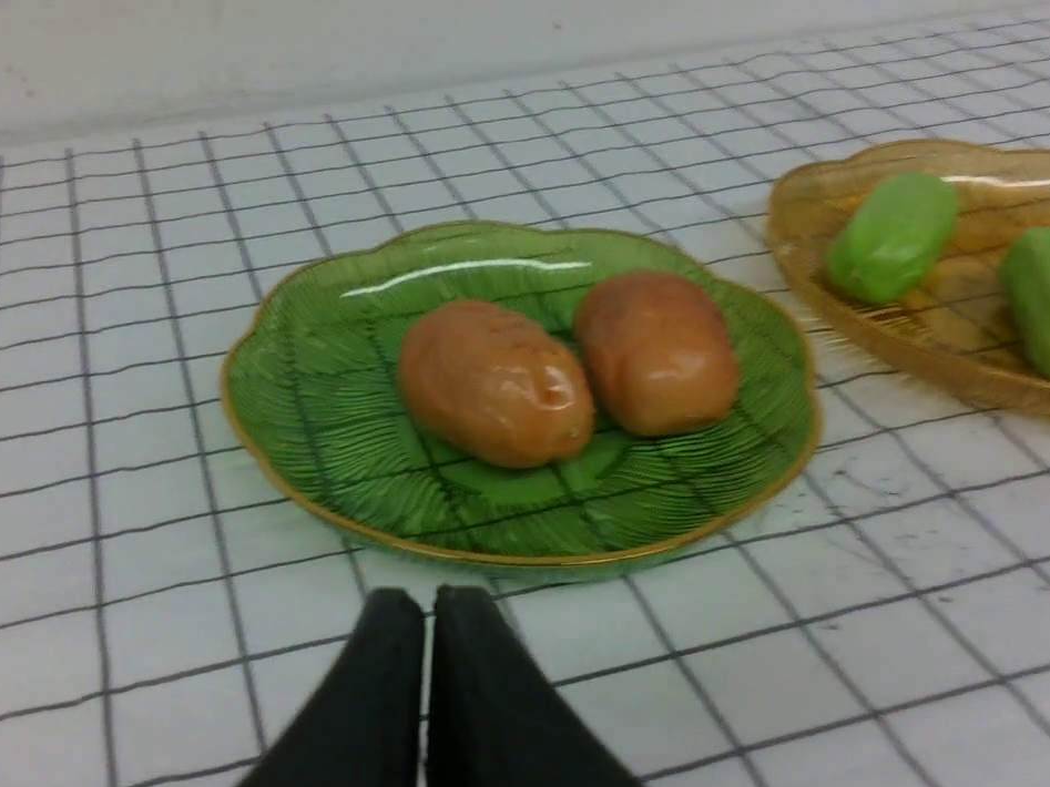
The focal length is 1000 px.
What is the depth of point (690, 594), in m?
0.370
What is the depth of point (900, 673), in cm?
33.9
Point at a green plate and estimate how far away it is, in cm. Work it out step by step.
Location: (595, 517)
Edge pixels: (222, 380), (820, 421)
Size in the image = √((820 - 222)² + (421 - 380)²) = 599 px
Physical size ≈ 24.2 cm
Distance from the camera = focal length · physical size / size in the image = 1000 · 24.2 / 599 = 40.4 cm
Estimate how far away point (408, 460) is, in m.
0.434
